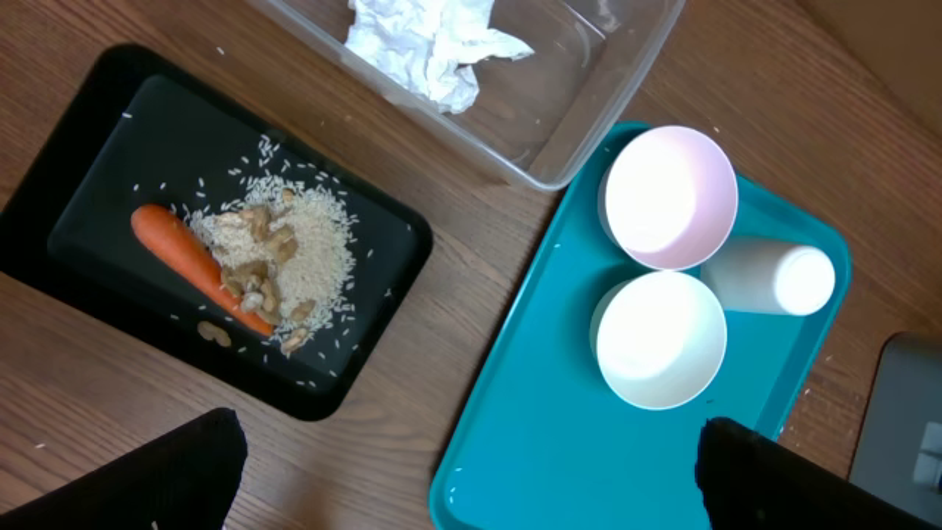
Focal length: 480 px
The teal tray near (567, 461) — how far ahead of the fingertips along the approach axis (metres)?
approximately 0.254 metres
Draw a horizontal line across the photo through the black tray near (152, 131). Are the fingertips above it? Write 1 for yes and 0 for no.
0
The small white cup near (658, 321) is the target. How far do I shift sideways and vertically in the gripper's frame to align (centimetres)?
17.0 centimetres to the right, then 16.7 centimetres down
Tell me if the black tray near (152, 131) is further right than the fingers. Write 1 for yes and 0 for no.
0
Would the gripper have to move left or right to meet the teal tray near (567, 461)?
right
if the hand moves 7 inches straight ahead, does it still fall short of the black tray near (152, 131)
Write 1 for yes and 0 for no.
1
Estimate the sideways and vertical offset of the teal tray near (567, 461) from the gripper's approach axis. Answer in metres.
0.088 metres to the right, then 0.292 metres down
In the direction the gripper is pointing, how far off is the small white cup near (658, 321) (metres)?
approximately 0.303 metres
